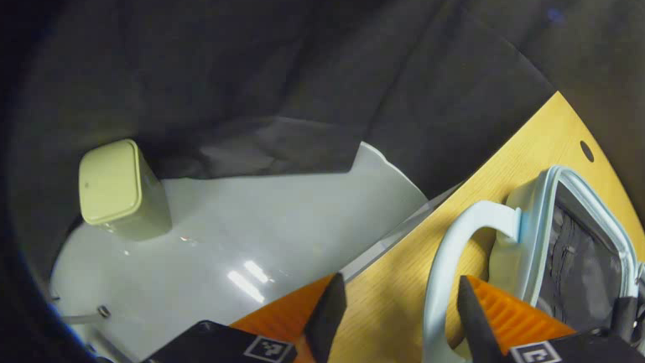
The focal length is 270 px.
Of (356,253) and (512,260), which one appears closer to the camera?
(512,260)

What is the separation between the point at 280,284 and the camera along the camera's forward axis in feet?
2.405

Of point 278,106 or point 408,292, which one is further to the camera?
point 278,106

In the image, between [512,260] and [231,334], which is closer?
[231,334]

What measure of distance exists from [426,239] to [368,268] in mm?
51

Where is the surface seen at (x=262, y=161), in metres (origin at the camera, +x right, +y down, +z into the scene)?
(-0.184, -0.066, 0.793)

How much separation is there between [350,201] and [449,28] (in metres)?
0.681

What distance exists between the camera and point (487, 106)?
1.991ft

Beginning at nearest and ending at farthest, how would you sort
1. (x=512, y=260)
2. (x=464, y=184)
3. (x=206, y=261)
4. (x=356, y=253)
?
(x=512, y=260) → (x=464, y=184) → (x=206, y=261) → (x=356, y=253)

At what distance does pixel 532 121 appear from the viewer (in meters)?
0.308

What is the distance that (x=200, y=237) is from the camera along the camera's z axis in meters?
0.725

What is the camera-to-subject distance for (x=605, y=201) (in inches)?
11.65

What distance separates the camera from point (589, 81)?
33.5 cm

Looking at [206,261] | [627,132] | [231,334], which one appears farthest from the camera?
[206,261]

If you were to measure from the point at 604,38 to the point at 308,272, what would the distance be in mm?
1040

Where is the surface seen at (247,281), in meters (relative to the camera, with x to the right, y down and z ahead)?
(-0.235, 0.317, 0.713)

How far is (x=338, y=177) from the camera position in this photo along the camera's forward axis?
0.936 meters

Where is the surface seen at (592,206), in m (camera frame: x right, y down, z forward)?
(0.247, 0.031, 0.155)

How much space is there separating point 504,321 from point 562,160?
0.385 m

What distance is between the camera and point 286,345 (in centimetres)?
7.2

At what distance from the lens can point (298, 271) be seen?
76.4cm

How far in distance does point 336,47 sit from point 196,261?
726 mm

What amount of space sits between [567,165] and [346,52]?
53.1cm
